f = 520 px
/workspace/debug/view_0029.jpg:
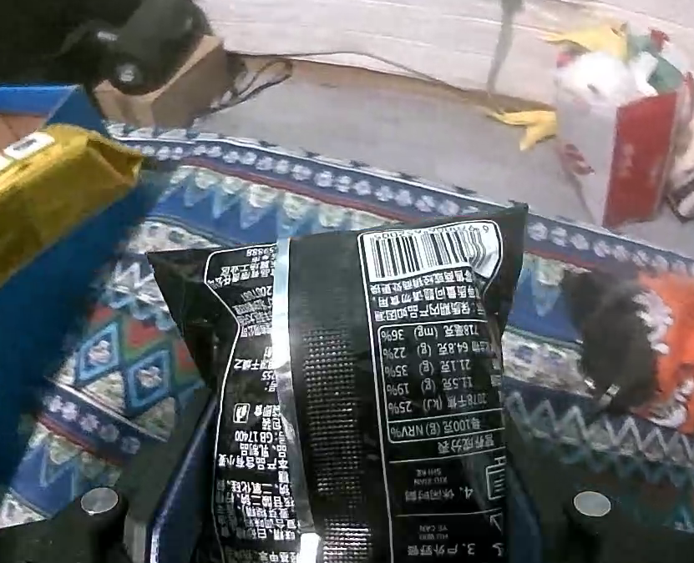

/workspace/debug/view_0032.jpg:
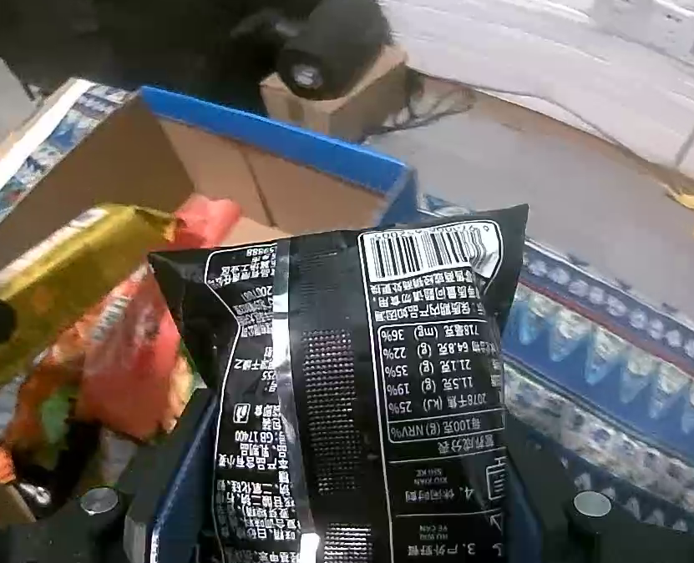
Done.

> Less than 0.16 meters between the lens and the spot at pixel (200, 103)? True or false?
false
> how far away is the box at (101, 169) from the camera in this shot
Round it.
roughly 0.34 meters
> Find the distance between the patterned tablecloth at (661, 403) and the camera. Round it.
roughly 0.27 meters
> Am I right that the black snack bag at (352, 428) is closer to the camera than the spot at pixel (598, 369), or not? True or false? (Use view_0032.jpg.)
true
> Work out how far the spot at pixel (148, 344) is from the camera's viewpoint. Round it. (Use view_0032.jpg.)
roughly 0.25 meters
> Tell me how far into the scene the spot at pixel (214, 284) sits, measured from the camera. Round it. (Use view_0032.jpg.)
roughly 0.11 meters
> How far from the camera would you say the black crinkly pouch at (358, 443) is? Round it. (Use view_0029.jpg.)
roughly 0.09 meters
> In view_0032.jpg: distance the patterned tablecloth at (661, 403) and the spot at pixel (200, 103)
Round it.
roughly 0.34 meters
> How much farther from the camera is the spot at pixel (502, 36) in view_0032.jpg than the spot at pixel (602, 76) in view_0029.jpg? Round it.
0.23 meters
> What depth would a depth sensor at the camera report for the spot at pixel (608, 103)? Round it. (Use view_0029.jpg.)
roughly 0.55 meters
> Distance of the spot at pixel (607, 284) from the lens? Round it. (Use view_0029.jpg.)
roughly 0.26 meters
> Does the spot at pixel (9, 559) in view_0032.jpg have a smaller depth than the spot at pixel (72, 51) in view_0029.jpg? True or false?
true
